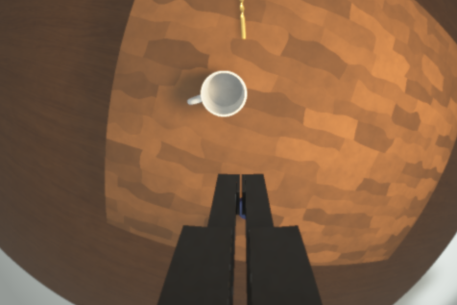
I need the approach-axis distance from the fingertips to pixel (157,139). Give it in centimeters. Pixel (157,139) is 33.2 cm ahead.
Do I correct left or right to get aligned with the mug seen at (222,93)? The mug seen at (222,93)? left.
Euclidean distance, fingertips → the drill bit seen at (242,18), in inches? 15.3 in in a straight line.
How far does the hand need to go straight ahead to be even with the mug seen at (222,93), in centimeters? Roughly 33.7 cm.
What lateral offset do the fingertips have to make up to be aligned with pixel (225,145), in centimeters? For pixel (225,145): 3.7 cm left.
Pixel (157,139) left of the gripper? yes
